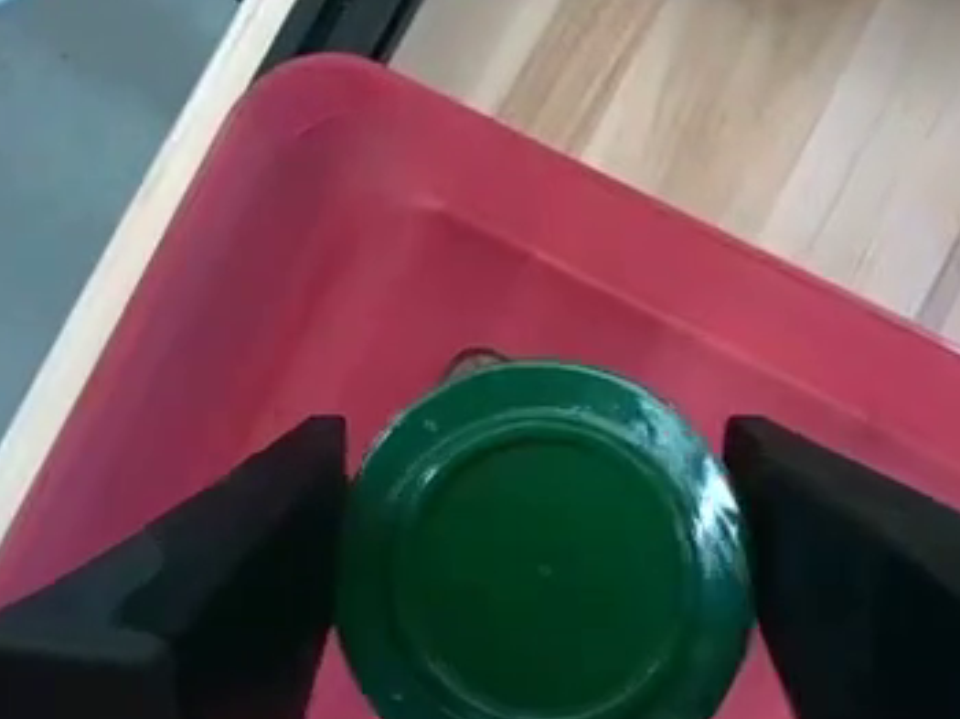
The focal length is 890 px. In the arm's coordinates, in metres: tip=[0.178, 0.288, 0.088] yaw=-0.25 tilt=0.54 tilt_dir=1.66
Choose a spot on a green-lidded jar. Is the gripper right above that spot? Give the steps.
Green-lidded jar: pixel (538, 563)
Going straight down, the gripper lands at: (539, 451)
Gap right in the picture: about 0.002 m
Gap up in the picture: about -0.011 m
Picture right, in the arm's axes = (cos(yaw), sin(yaw)) = (cos(-0.25), sin(-0.25)) = (0.969, -0.247)
Picture up, in the arm's axes = (-sin(yaw), cos(yaw)) = (0.247, 0.969)
Move = gap right * picture right + gap up * picture up = 0.002 * (0.969, -0.247) + (-0.011) * (0.247, 0.969) = (-0.001, -0.011) m
Target = tip + move = (0.178, 0.288) + (-0.001, -0.011) = (0.177, 0.277) m
Length of the move = sqrt((-0.001)^2 + (-0.011)^2) = 0.011 m
Lined up (within 0.02 m)? 0.011 < 0.02, so yes
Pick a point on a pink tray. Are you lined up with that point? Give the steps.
Pink tray: pixel (478, 264)
Going straight down, the gripper lands at: (539, 451)
Gap right in the picture: about -0.024 m
Gap up in the picture: about 0.041 m
Picture right, in the arm's axes = (cos(yaw), sin(yaw)) = (cos(-0.25), sin(-0.25)) = (0.969, -0.247)
Picture up, in the arm's axes = (-sin(yaw), cos(yaw)) = (0.247, 0.969)
Move = gap right * picture right + gap up * picture up = -0.024 * (0.969, -0.247) + 0.041 * (0.247, 0.969) = (-0.013, 0.046) m
Target = tip + move = (0.178, 0.288) + (-0.013, 0.046) = (0.165, 0.334) m
Length of the move = sqrt((-0.013)^2 + 0.046^2) = 0.048 m
Lined up (within 0.02 m)? 0.048 >= 0.02, so no
